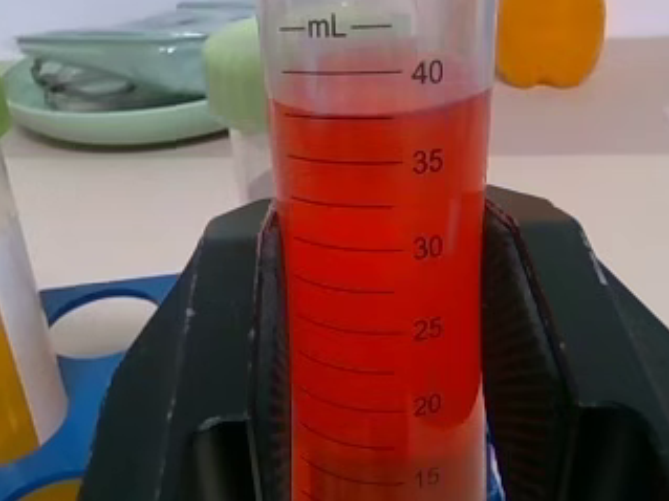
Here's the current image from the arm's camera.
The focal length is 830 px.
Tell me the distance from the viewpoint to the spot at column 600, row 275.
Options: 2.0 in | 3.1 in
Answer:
3.1 in
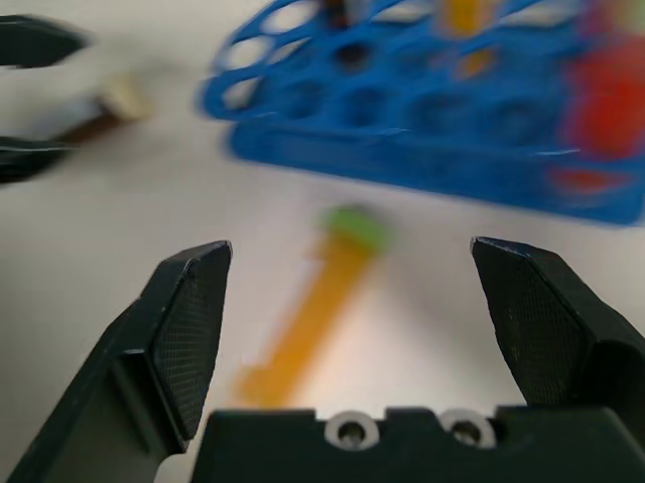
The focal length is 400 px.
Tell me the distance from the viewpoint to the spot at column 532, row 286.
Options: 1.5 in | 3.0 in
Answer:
3.0 in
